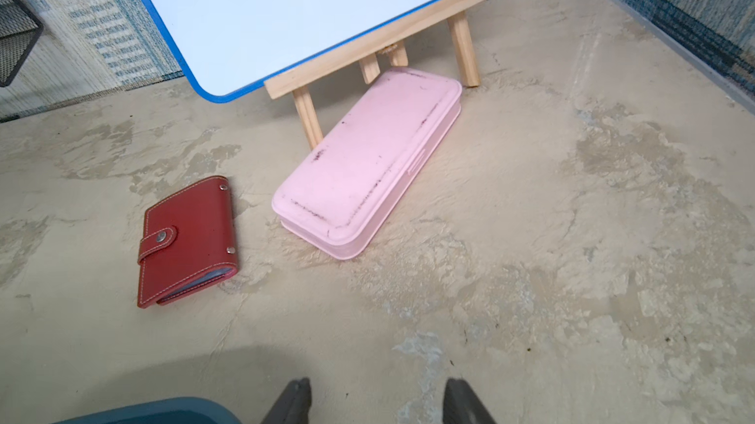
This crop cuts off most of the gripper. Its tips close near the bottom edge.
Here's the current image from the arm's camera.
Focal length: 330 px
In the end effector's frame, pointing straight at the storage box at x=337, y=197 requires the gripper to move down.
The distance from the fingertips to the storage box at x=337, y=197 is 0.18 m.
